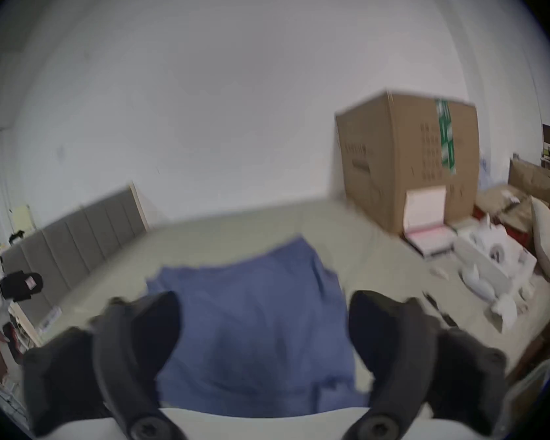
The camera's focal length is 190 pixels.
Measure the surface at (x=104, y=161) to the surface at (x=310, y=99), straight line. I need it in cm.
158.5
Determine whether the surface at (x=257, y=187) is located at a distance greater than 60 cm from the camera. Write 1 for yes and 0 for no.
1
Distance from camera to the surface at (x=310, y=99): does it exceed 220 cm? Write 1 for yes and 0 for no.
0
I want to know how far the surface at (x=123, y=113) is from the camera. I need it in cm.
88.4
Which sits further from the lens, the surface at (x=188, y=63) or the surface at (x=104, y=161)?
surface at (x=104, y=161)
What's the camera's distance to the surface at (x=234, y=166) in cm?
106.8
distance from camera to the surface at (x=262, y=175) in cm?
109.0
